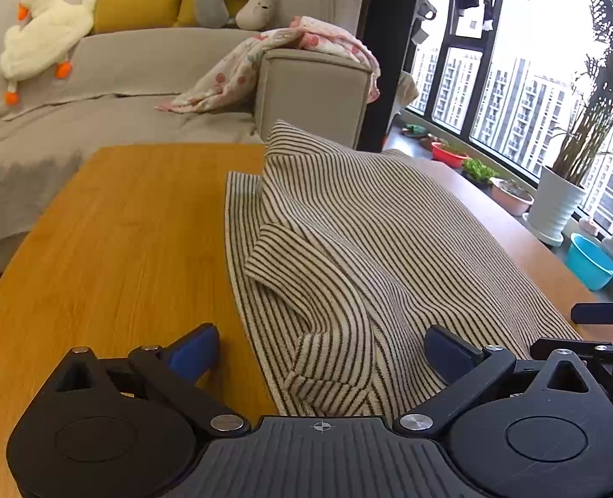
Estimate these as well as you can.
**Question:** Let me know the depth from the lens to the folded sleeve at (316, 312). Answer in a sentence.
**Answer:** The folded sleeve at (316, 312) appears at a camera distance of 13.5 centimetres.

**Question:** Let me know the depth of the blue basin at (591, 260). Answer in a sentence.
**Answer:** The blue basin at (591, 260) appears at a camera distance of 112.3 centimetres.

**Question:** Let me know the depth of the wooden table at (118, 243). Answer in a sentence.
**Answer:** The wooden table at (118, 243) appears at a camera distance of 19.9 centimetres.

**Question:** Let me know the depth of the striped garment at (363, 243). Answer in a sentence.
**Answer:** The striped garment at (363, 243) appears at a camera distance of 17.7 centimetres.

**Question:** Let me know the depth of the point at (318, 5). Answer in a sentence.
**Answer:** The point at (318, 5) appears at a camera distance of 91.1 centimetres.

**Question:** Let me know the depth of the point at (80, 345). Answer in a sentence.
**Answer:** The point at (80, 345) appears at a camera distance of 13.0 centimetres.

